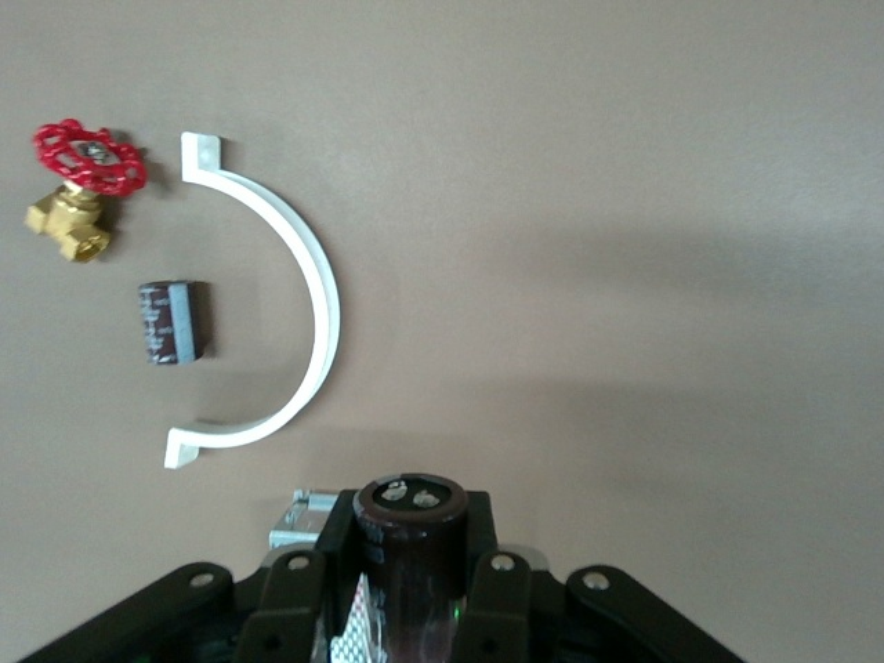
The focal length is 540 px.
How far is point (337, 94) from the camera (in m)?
0.288
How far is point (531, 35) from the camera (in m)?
0.270
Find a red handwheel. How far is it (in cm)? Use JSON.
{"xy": [105, 166], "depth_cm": 27.8}
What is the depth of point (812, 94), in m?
0.261
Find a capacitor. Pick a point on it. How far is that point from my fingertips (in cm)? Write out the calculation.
Where the fingertips would meet: at (412, 539), depth: about 16.4 cm
Capacitor: at (167, 300), depth: about 30.0 cm
Forward = object depth - fingertip depth = 30.0 - 16.4 = 13.6 cm
Right of the fingertips: about -14.7 cm
Down from the fingertips: about -8.3 cm
Total distance = sqrt(forward^2 + right^2 + down^2) = sqrt(13.6^2 + (-14.7)^2 + (-8.3)^2) = 21.7 cm
